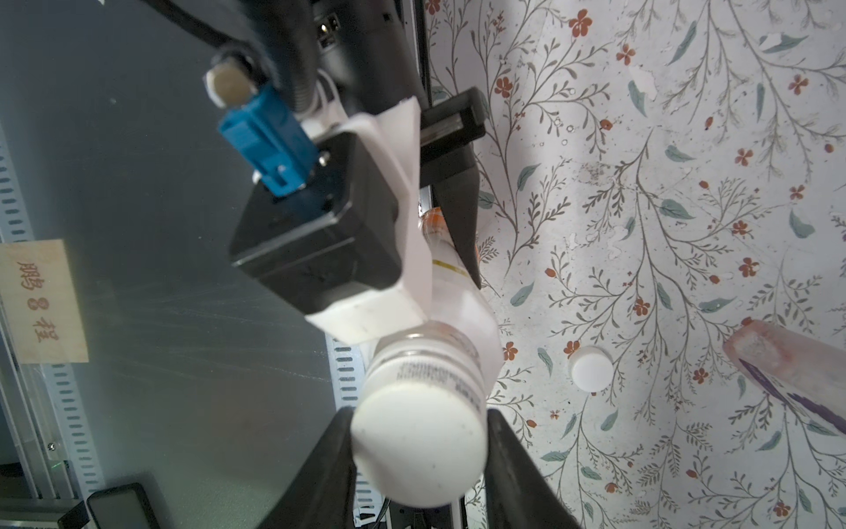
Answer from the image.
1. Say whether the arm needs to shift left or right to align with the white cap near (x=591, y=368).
Right.
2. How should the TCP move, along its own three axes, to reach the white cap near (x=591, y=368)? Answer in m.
Right 0.166 m, down 0.129 m, forward 0.152 m.
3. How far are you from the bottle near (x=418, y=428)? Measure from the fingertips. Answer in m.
0.023 m.
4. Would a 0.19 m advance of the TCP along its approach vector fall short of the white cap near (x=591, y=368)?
No.
